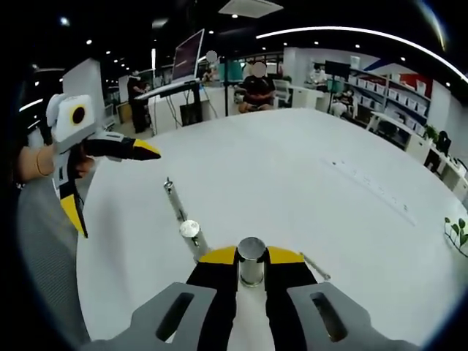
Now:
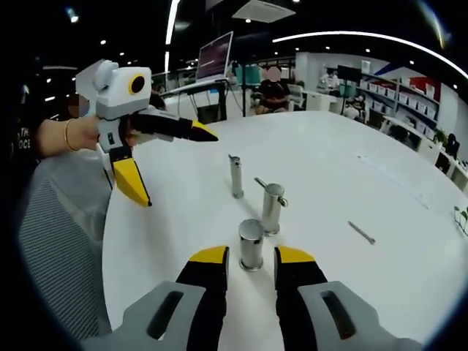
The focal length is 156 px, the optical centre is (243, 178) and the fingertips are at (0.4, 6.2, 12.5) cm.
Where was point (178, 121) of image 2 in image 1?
[122, 143]
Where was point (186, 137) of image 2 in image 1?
[130, 157]
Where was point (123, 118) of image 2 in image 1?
[73, 148]
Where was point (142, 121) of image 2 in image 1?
[91, 145]
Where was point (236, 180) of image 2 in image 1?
[176, 204]
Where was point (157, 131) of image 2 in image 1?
[106, 154]
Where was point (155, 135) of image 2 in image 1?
[105, 157]
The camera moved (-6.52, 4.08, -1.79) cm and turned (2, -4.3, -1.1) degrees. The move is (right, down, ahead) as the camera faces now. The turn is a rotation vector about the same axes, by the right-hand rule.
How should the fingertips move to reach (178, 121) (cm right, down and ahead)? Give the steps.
In image 1: (122, 143)
Lens distortion: too large to triangulate
Depth ≈ 20.3 cm
Right of the camera ≈ -9.5 cm
Down from the camera ≈ -8.4 cm
From the fingertips = (right, down, depth) − fingertips = (-9.5, -8.4, 20.3) − (0.4, 6.2, 12.5) = (-9.9, -14.6, 7.8) cm
Between the fingers? no
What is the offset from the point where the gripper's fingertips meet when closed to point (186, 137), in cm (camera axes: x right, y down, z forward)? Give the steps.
In image 1: (130, 157)
Lens distortion: too large to triangulate
Depth ≈ 21.6 cm
Right of the camera ≈ -8.6 cm
Down from the camera ≈ -6.3 cm
From the fingertips = (right, down, depth) − fingertips = (-8.6, -6.3, 21.6) − (0.4, 6.2, 12.5) = (-9.0, -12.5, 9.1) cm
Between the fingers? no
